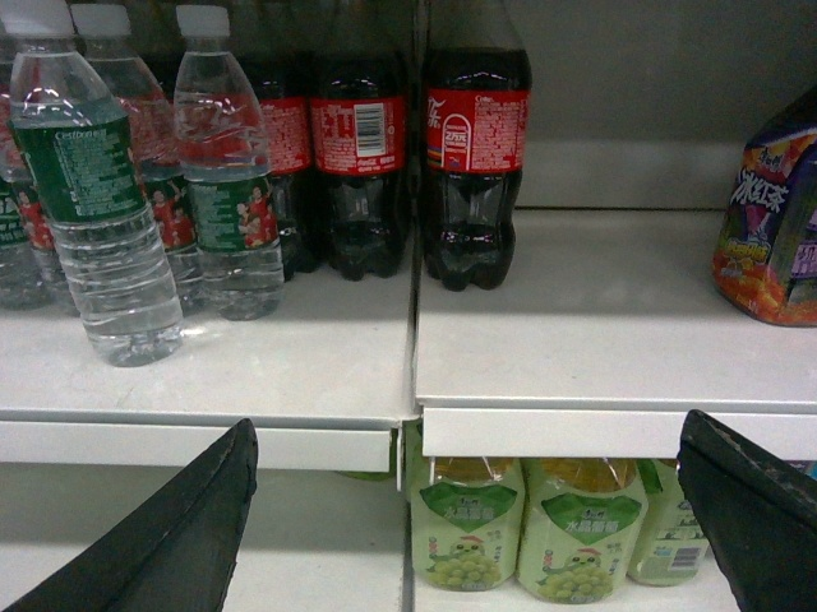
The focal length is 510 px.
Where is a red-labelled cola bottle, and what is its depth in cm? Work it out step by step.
Position in the image: (478, 77)
Edges: (425, 143), (523, 147)
Apparent size = sqrt((523 - 425)**2 + (147 - 143)**2) = 98 px
Real size ~ 7.6 cm
Depth = focal length * real size / apparent size = 510 * 7.6 / 98 = 39.6 cm
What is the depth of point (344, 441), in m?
0.320
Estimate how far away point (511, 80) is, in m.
0.368
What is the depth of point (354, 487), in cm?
58.4
